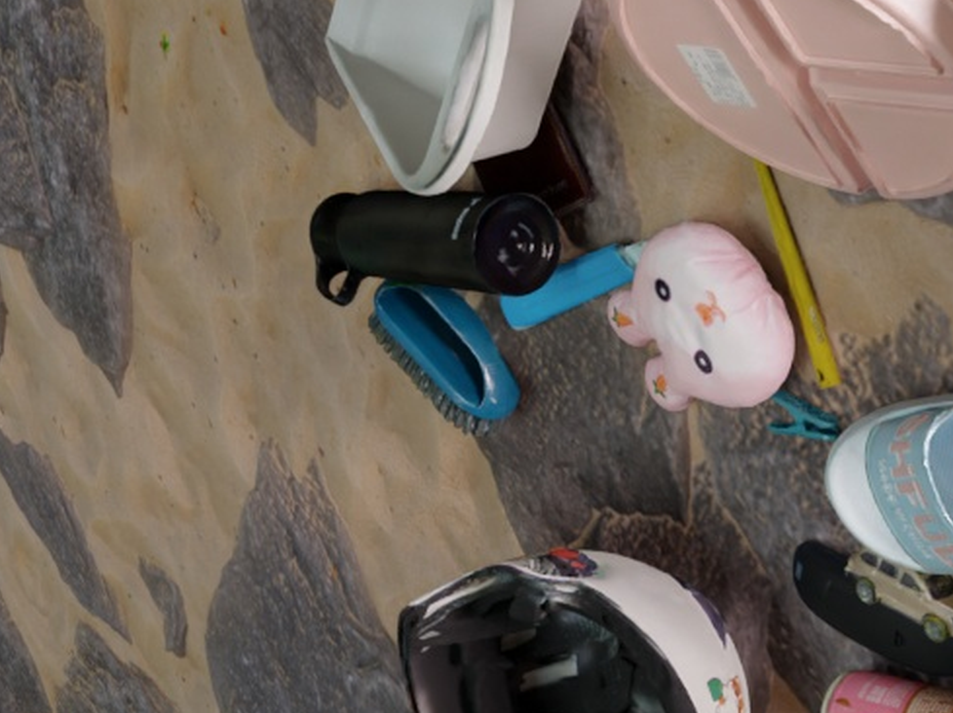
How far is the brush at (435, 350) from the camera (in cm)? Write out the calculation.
Edges: (387, 284), (505, 419)
Actual size parallel to the image plane ≈ 13.0 cm
Size in the image = √((505 - 387)² + (419 - 284)²) = 179 px
Focal length ≈ 1790 px
Distance from the camera = focal length · actual size / size in the image = 1790 · 13.0 / 179 = 130.0 cm
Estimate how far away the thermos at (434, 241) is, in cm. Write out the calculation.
Edges: (310, 249), (560, 235)
Actual size parallel to the image plane ≈ 17.4 cm
Size in the image = √((560 - 310)² + (249 - 235)²) = 250 px
Distance from the camera = focal length · actual size / size in the image = 1790 · 17.4 / 250 = 124.6 cm
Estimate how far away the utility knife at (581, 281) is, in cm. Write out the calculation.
Edges: (501, 311), (646, 247)
Actual size parallel to the image plane ≈ 10.5 cm
Size in the image = √((646 - 501)² + (311 - 247)²) = 158 px
Distance from the camera = focal length · actual size / size in the image = 1790 · 10.5 / 158 = 119.0 cm
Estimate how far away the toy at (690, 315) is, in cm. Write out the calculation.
Edges: (682, 222), (681, 410)
Actual size parallel to the image plane ≈ 11.8 cm
Size in the image = √((682 - 681)² + (410 - 222)²) = 188 px
Distance from the camera = focal length · actual size / size in the image = 1790 · 11.8 / 188 = 112.4 cm
